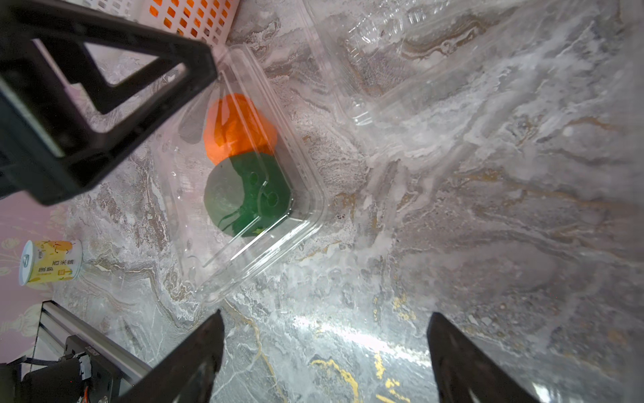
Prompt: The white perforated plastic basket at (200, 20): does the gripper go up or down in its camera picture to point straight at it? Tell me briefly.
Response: I'd say up.

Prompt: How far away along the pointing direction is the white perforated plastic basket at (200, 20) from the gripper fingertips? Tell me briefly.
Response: 24.6 cm from the fingertips.

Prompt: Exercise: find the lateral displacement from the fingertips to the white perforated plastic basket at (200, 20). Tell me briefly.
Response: For the white perforated plastic basket at (200, 20): 13.9 cm to the left.

